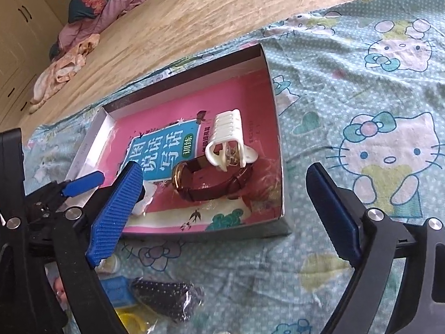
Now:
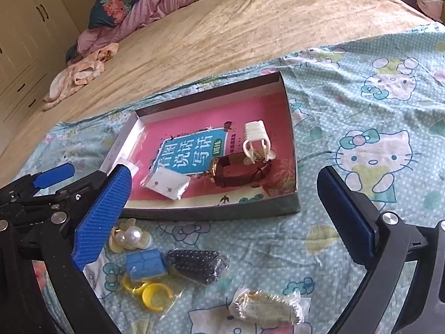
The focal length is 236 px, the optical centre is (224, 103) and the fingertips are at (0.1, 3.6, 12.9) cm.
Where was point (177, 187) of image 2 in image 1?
[142, 199]
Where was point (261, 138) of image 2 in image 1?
[230, 138]
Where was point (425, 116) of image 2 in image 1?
out of view
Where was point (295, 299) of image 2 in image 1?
out of view
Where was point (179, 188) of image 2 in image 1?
[144, 200]
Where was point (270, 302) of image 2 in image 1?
out of view
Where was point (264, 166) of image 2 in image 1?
[242, 172]
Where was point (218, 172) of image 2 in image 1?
[183, 183]
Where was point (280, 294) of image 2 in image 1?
out of view
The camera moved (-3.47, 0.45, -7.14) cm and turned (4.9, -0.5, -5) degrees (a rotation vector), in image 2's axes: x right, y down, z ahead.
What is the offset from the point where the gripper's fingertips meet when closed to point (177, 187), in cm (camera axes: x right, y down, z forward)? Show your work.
In image 1: (142, 199)
Lens distortion: too large to triangulate
Depth by eye ≈ 29.2 cm
Right of the camera ≈ -6.1 cm
Down from the camera ≈ 11.1 cm
Offset = (right, down, depth) - fingertips = (-6.1, 11.1, 29.2) - (0.1, 3.6, 12.9) = (-6.2, 7.5, 16.3) cm
Between the fingers? no
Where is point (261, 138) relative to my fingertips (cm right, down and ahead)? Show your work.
In image 1: (230, 138)
Lens distortion: small
Without the rotation = (230, 138) rotated by (-4.9, 0.5, 5) degrees = (228, 159)
Parallax in x = 228 - 261 = -33 px
Pixels from centre = 228 - 224 = 4 px
Depth = (focal length · move right - pixels from centre · move ahead) / parallax = (236 · (-3.47) - 4 · (-7.14)) / (-33) = (-818.92 - (-28.56)) / (-33) = -790.36 / (-33) = 24.0 cm
Right of the camera = (x - centre x) · depth / focal length = (261 - 224) · 24.0 / 236 = 3.8 cm
Down from the camera = (y - centre y) · depth / focal length = (138 - 103) · 24.0 / 236 = 3.6 cm
Offset = (right, down, depth) - fingertips = (3.8, 3.6, 24.0) - (0.1, 3.6, 12.9) = (3.7, 0.0, 11.1) cm
Between the fingers? no
